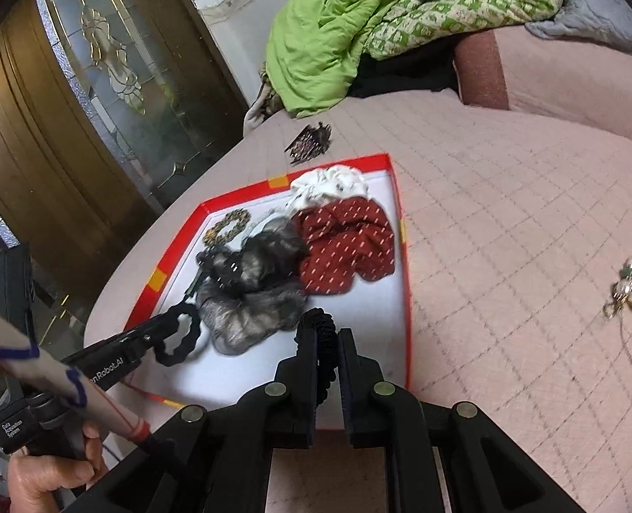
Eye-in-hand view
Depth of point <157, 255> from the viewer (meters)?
~0.37 m
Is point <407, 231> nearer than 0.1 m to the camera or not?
no
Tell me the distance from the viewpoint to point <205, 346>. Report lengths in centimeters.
~20 cm
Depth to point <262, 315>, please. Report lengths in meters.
~0.17 m
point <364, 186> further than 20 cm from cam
yes
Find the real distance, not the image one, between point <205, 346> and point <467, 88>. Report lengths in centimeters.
~62 cm
